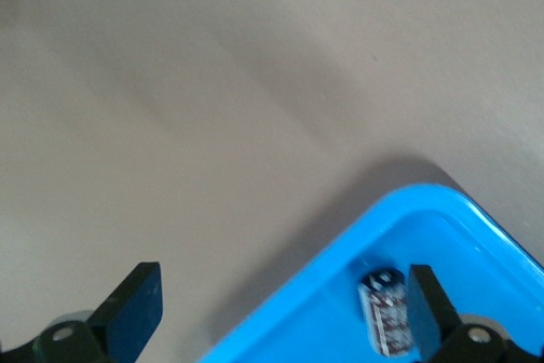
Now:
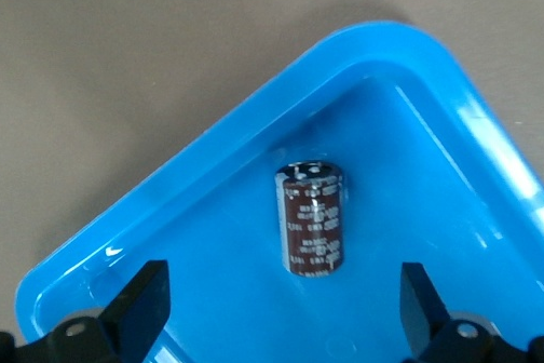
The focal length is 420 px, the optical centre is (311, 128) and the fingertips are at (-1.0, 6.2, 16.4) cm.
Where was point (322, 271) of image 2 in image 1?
[403, 352]
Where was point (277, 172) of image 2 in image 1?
[359, 283]
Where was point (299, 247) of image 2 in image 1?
[383, 337]
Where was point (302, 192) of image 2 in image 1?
[380, 299]
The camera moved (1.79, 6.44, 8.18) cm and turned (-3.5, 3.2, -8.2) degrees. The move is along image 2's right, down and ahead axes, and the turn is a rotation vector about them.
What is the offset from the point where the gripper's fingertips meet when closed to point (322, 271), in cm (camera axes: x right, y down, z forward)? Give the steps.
Match in image 1: (403, 352)
Lens distortion: small
Without the rotation = (403, 352) rotated by (3.5, -3.2, 8.2) degrees = (347, 327)
Disparity in y = 327 - 271 = 56 px
Pixels from centre = 327 - 128 = 199 px
Depth = (focal length * move down - pixels from centre * move ahead) / disparity = (420 * 6.44 - 199 * 8.18) / 56 = (2704.8 - 1627.82) / 56 = 1076.98 / 56 = 19.2 cm
Right of the camera = (x - centre x) * depth / focal length = (322 - 311) * 19.2 / 420 = 0.5 cm
Down from the camera = (y - centre y) * depth / focal length = (271 - 128) * 19.2 / 420 = 6.5 cm
Offset = (right, down, depth) - fingertips = (0.5, 6.5, 19.2) - (-1.0, 6.2, 16.4) = (1.5, 0.3, 2.8) cm
Would the fingertips close on that exact spot? no
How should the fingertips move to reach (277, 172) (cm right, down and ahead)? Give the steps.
Match in image 1: (359, 283)
Lens distortion: small
Without the rotation = (359, 283) rotated by (3.5, -3.2, 8.2) degrees = (314, 258)
Disparity in y = 258 - 172 = 86 px
Pixels from centre = 258 - 128 = 130 px
Depth = (focal length * move down - pixels from centre * move ahead) / disparity = (420 * 6.44 - 130 * 8.18) / 86 = (2704.8 - 1063.4) / 86 = 1641.4 / 86 = 19.1 cm
Right of the camera = (x - centre x) * depth / focal length = (277 - 311) * 19.1 / 420 = -1.5 cm
Down from the camera = (y - centre y) * depth / focal length = (172 - 128) * 19.1 / 420 = 2.0 cm
Offset = (right, down, depth) - fingertips = (-1.5, 2.0, 19.1) - (-1.0, 6.2, 16.4) = (-0.5, -4.2, 2.7) cm
Would the fingertips close on that exact spot? no
